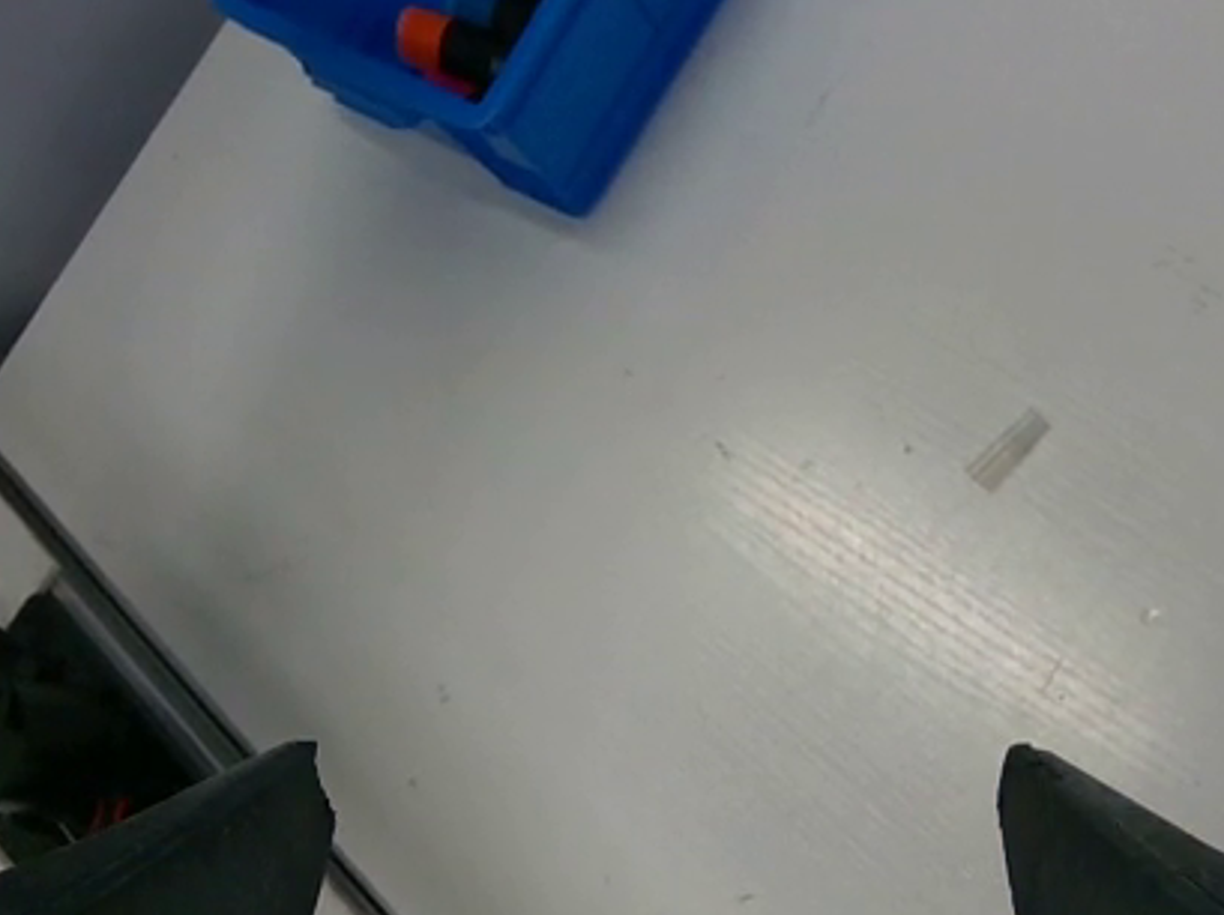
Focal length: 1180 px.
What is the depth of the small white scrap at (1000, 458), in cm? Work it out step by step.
True span ~ 3.3 cm
Edge pixels: (977, 482), (1042, 417)
Span in pixels = sqrt((1042 - 977)**2 + (482 - 417)**2) = 92 px
Depth = focal length * true span / span in pixels = 1180 * 3.3 / 92 = 42.3 cm
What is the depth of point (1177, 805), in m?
0.382
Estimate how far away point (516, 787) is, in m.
0.486
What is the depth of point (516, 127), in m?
0.467
